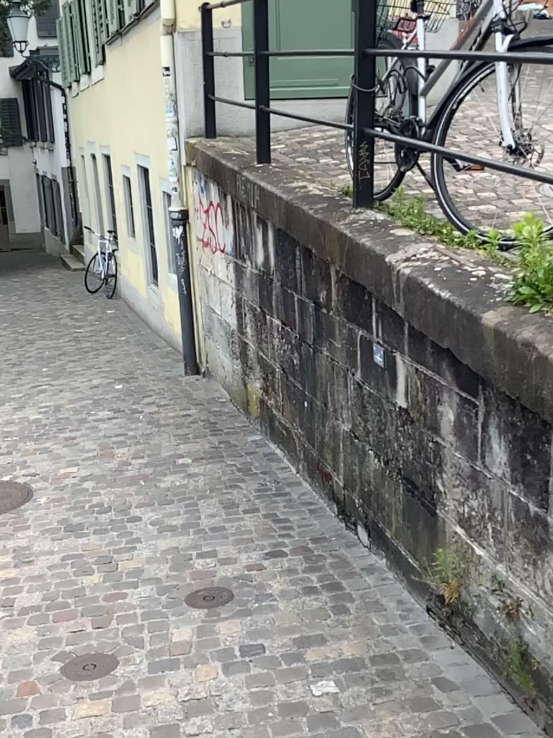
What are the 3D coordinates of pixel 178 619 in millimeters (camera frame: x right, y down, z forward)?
(-359, 914, 3593)

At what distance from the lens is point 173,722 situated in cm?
290

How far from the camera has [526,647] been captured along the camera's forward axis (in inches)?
108

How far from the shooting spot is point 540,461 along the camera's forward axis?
2619 mm

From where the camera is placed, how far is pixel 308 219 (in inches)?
168

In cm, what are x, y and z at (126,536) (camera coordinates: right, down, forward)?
(-68, 76, 448)

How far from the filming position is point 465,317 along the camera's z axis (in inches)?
109

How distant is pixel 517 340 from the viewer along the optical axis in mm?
2517

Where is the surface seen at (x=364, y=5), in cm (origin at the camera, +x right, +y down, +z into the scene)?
(35, -144, 393)

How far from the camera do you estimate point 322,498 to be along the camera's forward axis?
4.86 metres

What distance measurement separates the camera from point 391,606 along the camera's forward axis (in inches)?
141

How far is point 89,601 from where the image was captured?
380cm
